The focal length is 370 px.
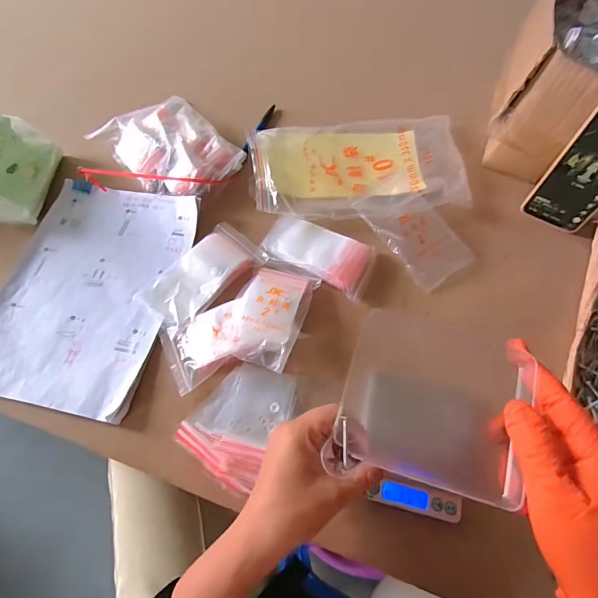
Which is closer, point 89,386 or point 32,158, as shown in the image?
point 89,386

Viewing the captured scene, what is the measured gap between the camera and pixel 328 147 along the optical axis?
1.856 feet

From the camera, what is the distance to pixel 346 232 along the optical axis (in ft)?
1.645

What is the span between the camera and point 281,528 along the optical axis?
0.262 m

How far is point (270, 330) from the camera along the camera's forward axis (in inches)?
16.01

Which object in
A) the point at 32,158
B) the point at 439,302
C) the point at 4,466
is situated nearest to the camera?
the point at 439,302

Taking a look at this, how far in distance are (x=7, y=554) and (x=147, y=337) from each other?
113.9 cm

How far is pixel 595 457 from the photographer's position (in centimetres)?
23.5

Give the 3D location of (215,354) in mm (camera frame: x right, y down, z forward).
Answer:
(-93, 62, 417)

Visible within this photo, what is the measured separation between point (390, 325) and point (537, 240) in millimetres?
240

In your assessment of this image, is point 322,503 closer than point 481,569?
Yes

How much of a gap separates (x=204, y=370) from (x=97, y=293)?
0.176 m

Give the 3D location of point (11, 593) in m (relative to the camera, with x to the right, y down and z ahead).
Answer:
(-0.818, 0.839, 1.058)

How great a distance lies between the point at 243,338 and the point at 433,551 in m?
0.275

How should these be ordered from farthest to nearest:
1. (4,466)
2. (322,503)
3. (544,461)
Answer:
(4,466) > (322,503) > (544,461)

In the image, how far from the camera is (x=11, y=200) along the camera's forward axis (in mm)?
492

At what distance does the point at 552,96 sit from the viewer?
1.420 ft

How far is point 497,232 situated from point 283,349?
0.342 m

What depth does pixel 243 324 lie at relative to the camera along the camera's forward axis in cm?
41.1

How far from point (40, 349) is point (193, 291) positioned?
187 mm

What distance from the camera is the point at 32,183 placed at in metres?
0.517

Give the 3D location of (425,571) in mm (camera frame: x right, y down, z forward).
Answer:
(118, 253, 344)

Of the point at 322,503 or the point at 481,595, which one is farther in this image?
the point at 481,595
